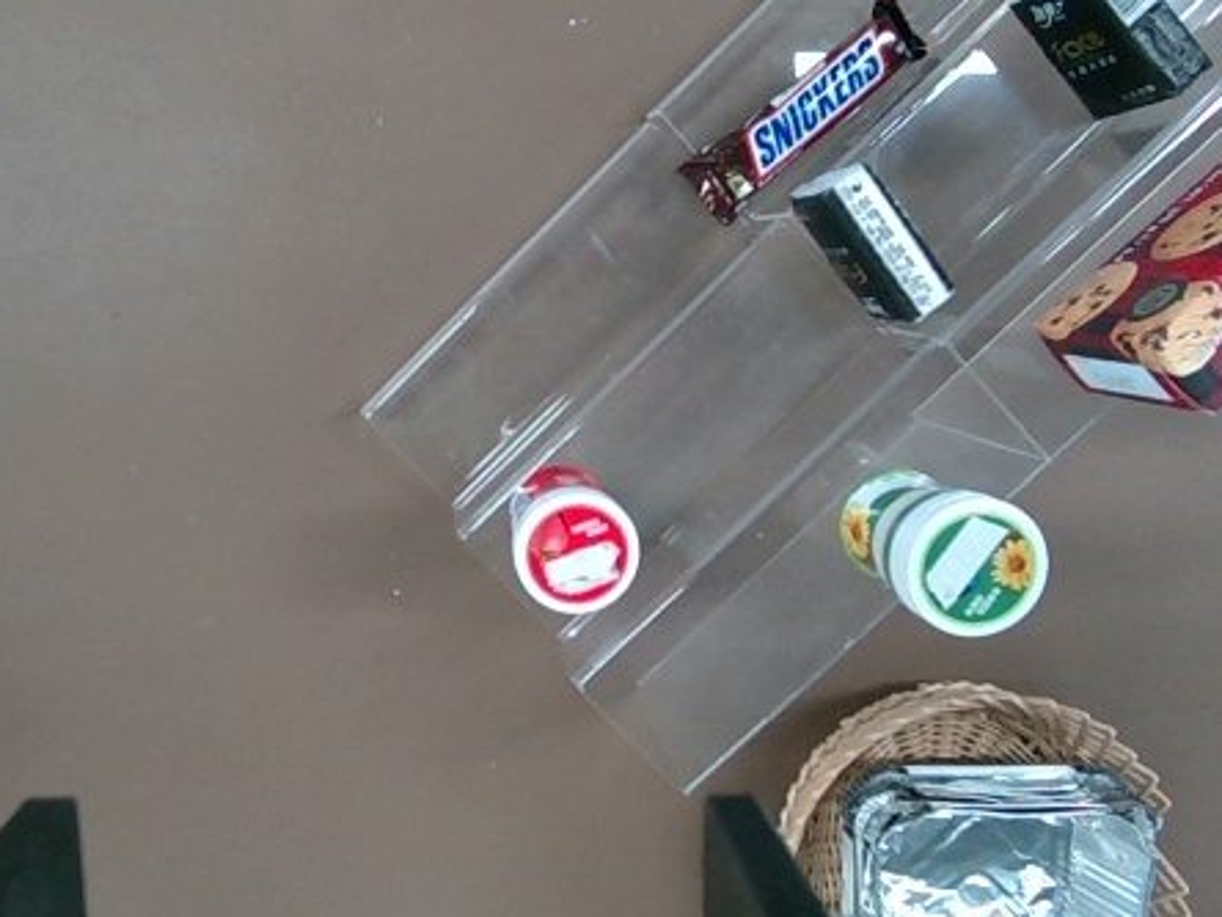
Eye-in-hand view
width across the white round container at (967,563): 1.9 inches
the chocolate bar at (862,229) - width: 1.4 inches
